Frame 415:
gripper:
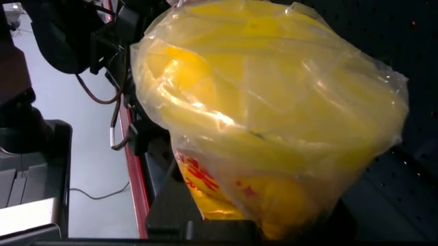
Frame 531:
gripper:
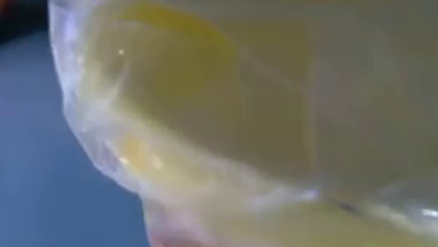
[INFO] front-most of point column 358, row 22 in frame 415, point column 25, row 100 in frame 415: point column 358, row 22 in frame 415
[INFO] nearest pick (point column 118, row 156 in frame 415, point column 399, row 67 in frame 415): point column 399, row 67 in frame 415
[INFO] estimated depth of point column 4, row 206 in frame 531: 38cm
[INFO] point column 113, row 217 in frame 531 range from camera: 37cm
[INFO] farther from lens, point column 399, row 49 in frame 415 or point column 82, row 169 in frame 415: point column 82, row 169 in frame 415
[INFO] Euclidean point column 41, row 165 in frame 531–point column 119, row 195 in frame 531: 7cm
